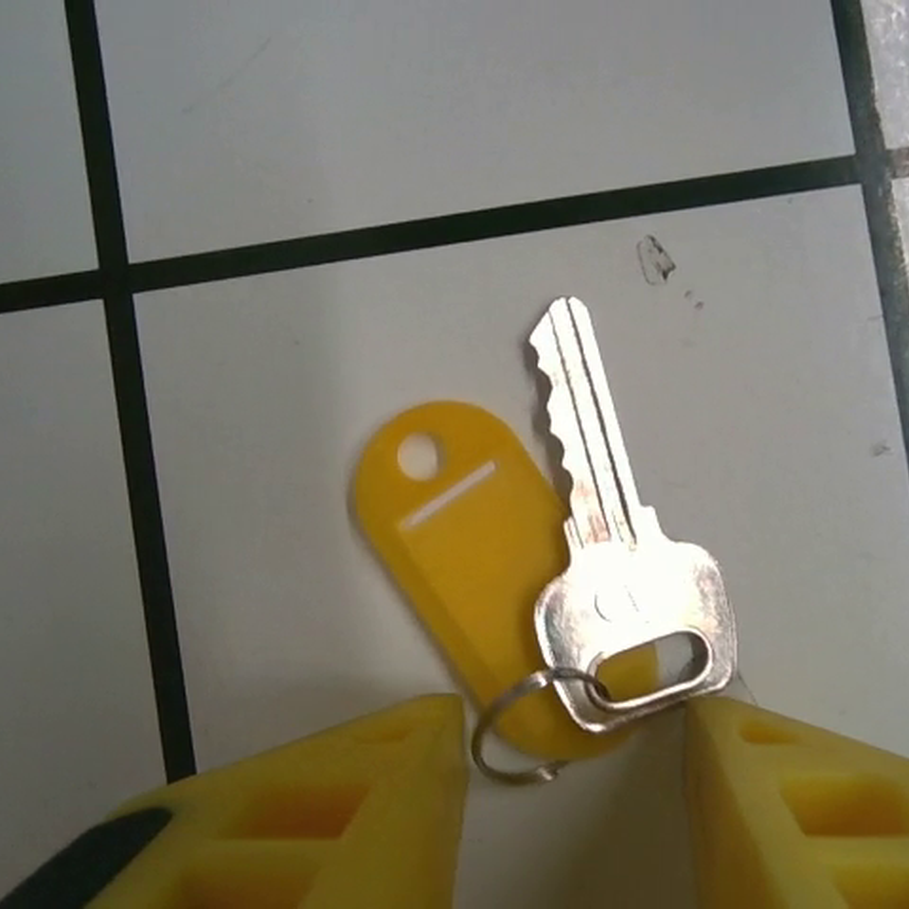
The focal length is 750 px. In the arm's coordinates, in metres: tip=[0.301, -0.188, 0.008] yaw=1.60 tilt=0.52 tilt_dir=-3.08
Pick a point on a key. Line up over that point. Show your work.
Key: pixel (633, 588)
Spot straight below the gripper: (575, 731)
Offset right in the picture ≈ 0.008 m
Offset up in the picture ≈ 0.019 m
Picture right, in the arm's axes = (cos(yaw), sin(yaw)) = (cos(1.60), sin(1.60)) = (-0.029, 1.000)
Picture up, in the arm's axes = (-sin(yaw), cos(yaw)) = (-1.000, -0.029)
Move = offset right × picture right + offset up × picture up = 0.008 × (-0.029, 1.000) + 0.019 × (-1.000, -0.029) = (-0.019, 0.007) m
New position = tip + move = (0.301, -0.188) + (-0.019, 0.007) = (0.282, -0.181) m
Distance to move = √((-0.019)² + 0.007²) = 0.02025 m
Lined up to begin with (within 0.02 m)? 0.02025 ≥ 0.02, so no
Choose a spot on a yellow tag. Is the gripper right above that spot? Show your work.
Yellow tag: pixel (468, 538)
Spot straight below the gripper: (575, 731)
Offset right in the picture ≈ -0.013 m
Offset up in the picture ≈ 0.024 m
Picture right, in the arm's axes = (cos(yaw), sin(yaw)) = (cos(1.60), sin(1.60)) = (-0.029, 1.000)
Picture up, in the arm's axes = (-sin(yaw), cos(yaw)) = (-1.000, -0.029)
Move = offset right × picture right + offset up × picture up = -0.013 × (-0.029, 1.000) + 0.024 × (-1.000, -0.029) = (-0.024, -0.014) m
New position = tip + move = (0.301, -0.188) + (-0.024, -0.014) = (0.277, -0.202) m
Distance to move = √((-0.024)² + (-0.014)²) = 0.028 m
Lined up (within 0.02 m)? 0.028 ≥ 0.02, so no
